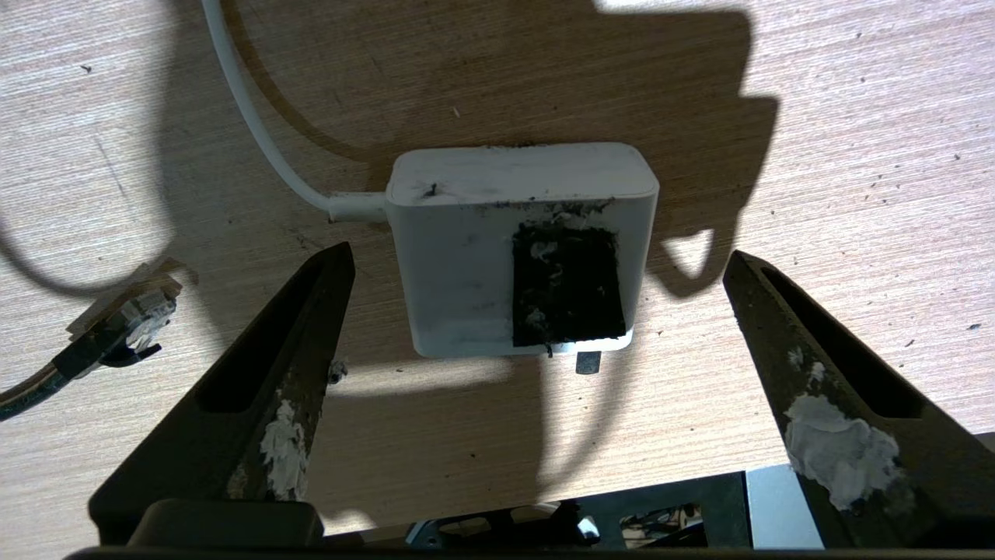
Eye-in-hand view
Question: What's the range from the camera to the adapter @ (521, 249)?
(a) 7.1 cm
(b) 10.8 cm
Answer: b

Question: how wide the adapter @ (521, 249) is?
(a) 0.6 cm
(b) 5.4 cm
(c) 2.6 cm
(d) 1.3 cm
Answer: b

